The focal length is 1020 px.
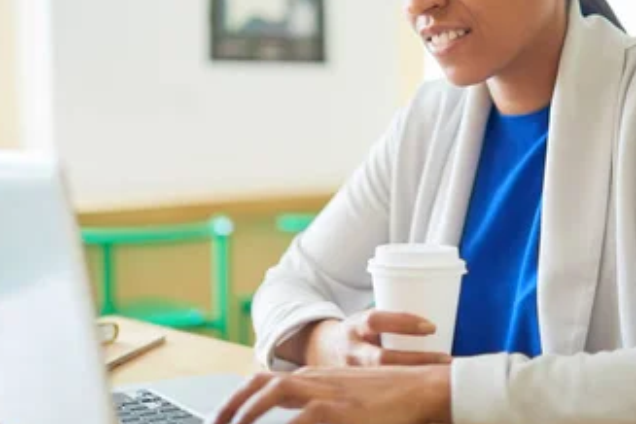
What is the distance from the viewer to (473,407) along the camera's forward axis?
0.86 metres

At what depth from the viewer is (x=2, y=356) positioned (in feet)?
2.84

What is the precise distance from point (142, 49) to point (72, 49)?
27 centimetres

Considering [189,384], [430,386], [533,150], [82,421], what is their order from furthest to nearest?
[533,150] → [189,384] → [430,386] → [82,421]

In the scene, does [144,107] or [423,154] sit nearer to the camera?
[423,154]

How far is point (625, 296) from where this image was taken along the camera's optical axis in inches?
44.3

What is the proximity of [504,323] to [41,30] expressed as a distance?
101 inches

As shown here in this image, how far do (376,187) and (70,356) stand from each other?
33.4 inches

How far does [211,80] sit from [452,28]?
2703 millimetres

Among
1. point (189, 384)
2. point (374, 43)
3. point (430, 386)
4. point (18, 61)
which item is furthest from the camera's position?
point (374, 43)

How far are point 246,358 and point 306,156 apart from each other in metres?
2.96

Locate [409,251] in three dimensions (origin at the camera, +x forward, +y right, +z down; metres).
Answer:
(1.01, 0.09, 0.04)

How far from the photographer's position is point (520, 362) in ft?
2.89

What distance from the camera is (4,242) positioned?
754 millimetres

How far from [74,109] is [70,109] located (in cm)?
1

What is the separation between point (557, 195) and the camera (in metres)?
1.16

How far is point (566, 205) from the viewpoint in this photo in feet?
3.81

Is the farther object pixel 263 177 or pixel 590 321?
pixel 263 177

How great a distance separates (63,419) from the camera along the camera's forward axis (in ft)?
2.41

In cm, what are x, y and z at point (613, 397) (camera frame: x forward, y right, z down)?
(86, 25, 16)

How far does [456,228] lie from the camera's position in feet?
4.40

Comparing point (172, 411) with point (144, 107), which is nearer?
point (172, 411)

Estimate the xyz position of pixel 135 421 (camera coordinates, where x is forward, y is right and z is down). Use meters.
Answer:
(0.93, -0.16, 0.19)
